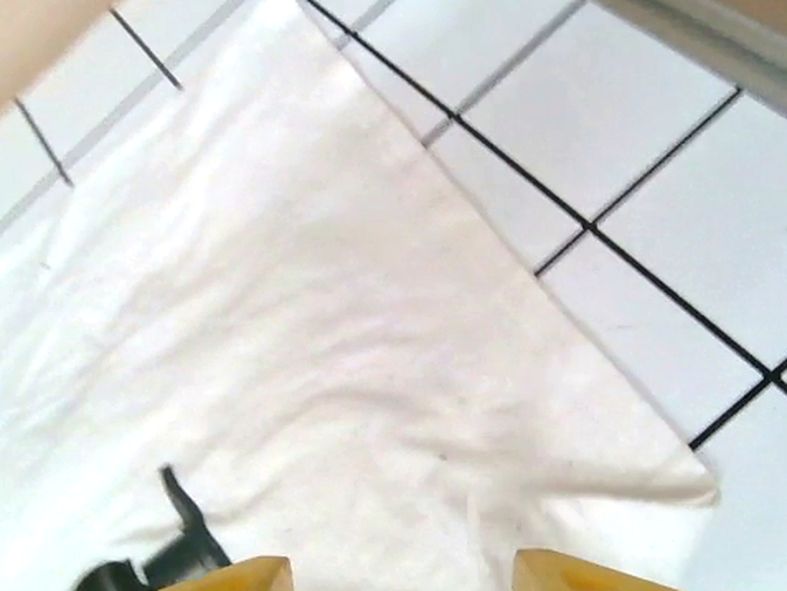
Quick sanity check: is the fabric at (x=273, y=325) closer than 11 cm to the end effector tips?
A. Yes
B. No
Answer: B. No
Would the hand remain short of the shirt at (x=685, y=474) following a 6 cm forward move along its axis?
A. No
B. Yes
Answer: B. Yes
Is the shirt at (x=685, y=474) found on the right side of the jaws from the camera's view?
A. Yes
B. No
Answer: A. Yes
